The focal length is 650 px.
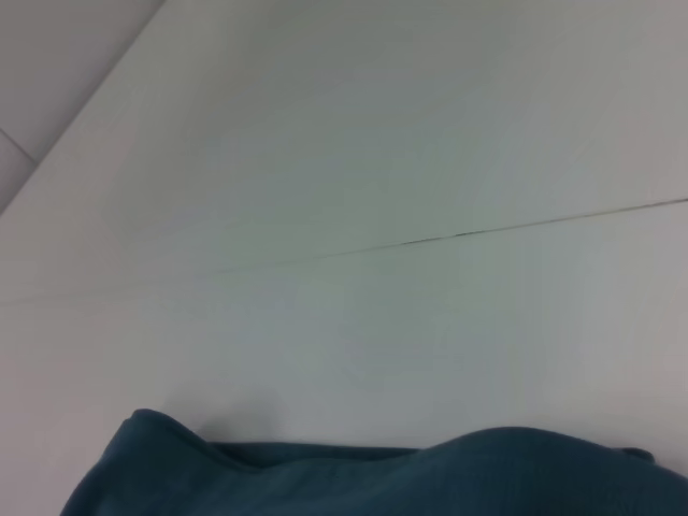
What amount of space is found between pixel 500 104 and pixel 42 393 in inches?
14.23

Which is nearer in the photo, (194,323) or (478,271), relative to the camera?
(478,271)

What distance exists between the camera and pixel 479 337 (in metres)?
0.296

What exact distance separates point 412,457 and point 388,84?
31.2 centimetres

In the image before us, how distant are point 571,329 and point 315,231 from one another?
0.187 m

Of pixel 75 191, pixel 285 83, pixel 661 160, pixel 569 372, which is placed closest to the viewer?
pixel 569 372

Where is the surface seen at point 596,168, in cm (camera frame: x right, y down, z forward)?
(12.4, -4.7, 33.0)

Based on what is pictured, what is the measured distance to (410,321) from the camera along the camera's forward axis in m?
0.324

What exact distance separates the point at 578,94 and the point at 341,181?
156mm

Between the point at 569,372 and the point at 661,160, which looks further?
the point at 661,160

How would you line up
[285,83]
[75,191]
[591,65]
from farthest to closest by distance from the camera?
1. [75,191]
2. [285,83]
3. [591,65]

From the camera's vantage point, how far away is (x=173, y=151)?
61.9 cm

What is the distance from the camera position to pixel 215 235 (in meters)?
0.475

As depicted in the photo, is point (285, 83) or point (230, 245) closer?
point (230, 245)

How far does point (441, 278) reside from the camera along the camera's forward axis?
13.09 inches

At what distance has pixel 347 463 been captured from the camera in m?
0.283

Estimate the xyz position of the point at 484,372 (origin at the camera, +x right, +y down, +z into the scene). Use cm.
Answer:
(5.8, 4.8, 28.3)

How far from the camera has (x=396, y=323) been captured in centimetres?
32.8

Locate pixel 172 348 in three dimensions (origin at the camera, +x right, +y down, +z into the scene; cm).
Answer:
(-11.1, 5.5, 41.0)

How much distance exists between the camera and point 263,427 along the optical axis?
326 mm

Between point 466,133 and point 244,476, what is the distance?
23.7 centimetres

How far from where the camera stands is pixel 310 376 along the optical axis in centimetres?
33.3

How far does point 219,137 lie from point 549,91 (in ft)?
1.005
